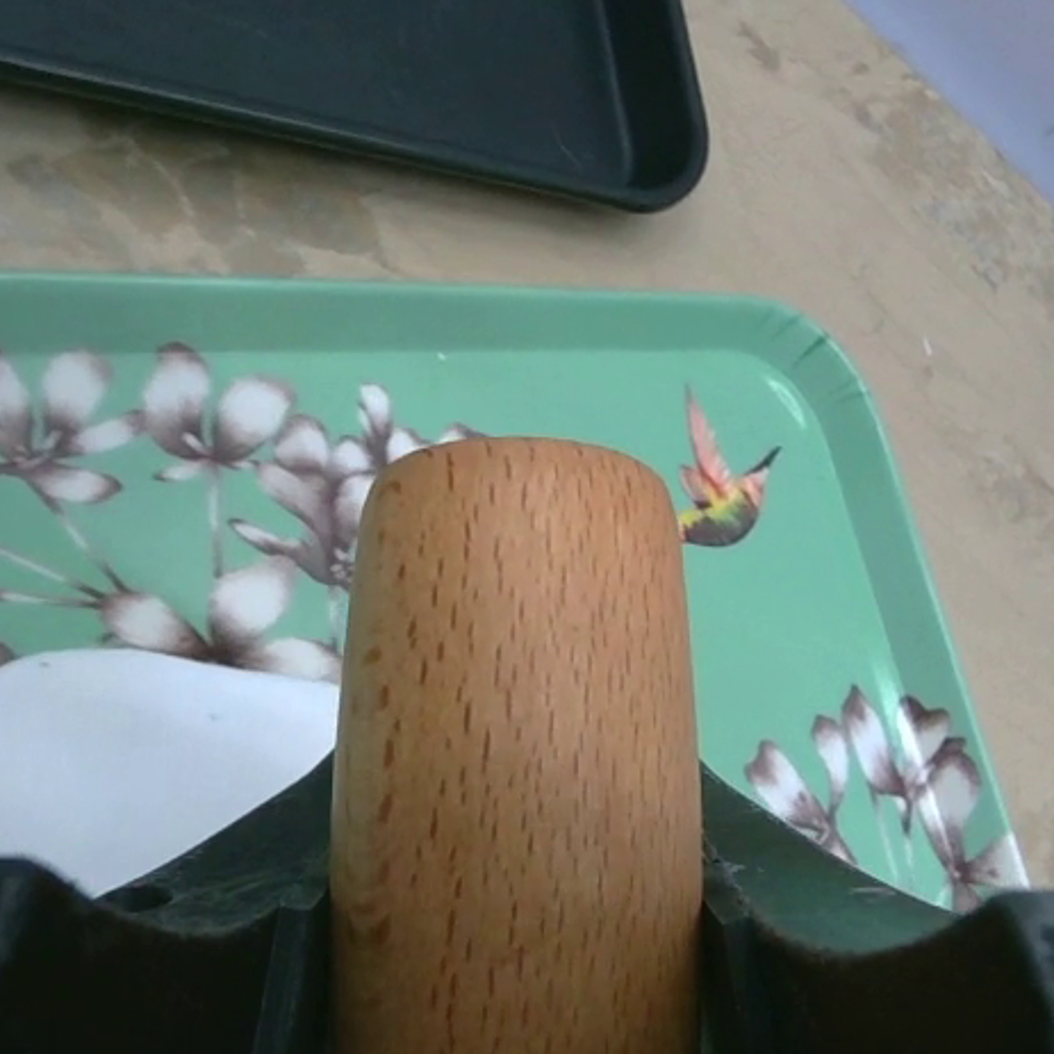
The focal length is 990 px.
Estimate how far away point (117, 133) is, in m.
0.246
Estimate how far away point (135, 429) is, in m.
0.224
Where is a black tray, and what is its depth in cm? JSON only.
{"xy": [529, 92], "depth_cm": 31.8}
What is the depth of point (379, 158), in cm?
26.7
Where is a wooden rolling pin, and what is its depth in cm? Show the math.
Location: (515, 797)
Opposite edges: (335, 766), (695, 766)
Span in the image = 695 - 335 = 360 px
Actual span: about 3.3 cm
Distance from the camera = focal length * actual span / span in the image = 990 * 3.3 / 360 = 9.1 cm
